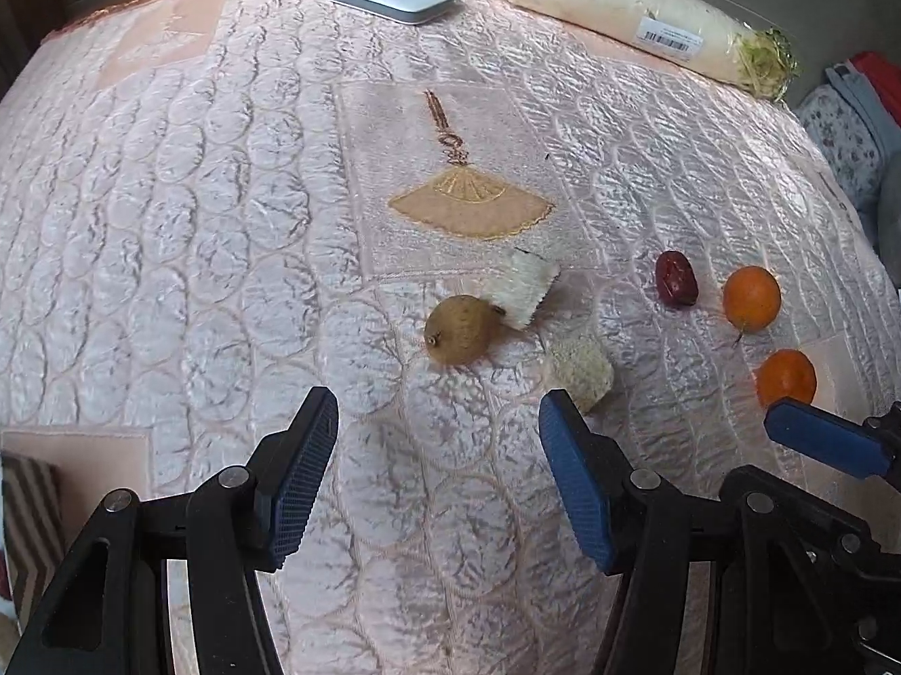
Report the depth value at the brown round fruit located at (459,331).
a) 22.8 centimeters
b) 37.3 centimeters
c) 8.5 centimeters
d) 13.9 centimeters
d) 13.9 centimeters

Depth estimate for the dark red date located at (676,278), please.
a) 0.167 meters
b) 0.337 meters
a) 0.167 meters

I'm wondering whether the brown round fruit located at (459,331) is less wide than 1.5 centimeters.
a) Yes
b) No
b) No

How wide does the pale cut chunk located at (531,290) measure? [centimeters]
1.9 centimeters

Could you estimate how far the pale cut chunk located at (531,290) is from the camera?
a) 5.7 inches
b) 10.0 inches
a) 5.7 inches

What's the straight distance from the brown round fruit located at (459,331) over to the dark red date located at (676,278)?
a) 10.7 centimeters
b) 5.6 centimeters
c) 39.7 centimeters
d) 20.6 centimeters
a) 10.7 centimeters

